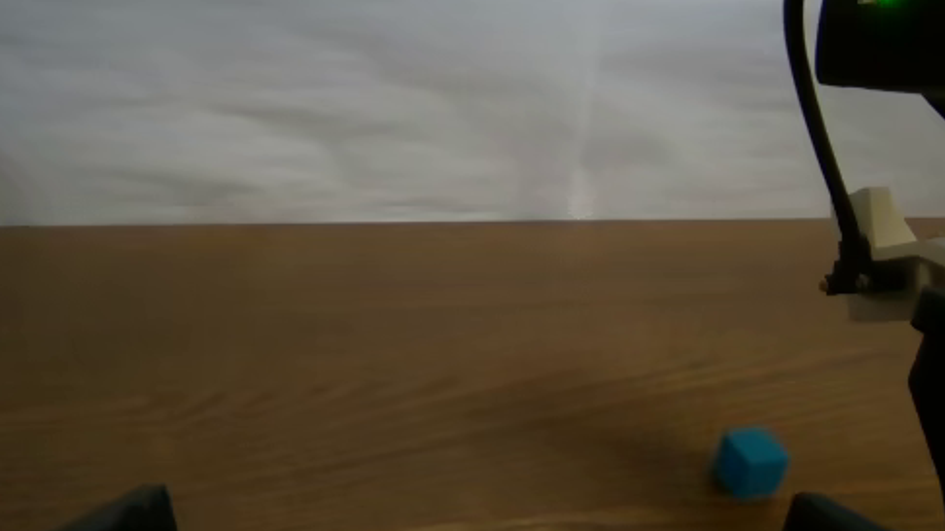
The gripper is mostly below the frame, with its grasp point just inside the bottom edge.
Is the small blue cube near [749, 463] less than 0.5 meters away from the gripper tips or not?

yes

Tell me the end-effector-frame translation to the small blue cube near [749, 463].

right: 0.144 meters; down: 0.157 meters; forward: 0.197 meters

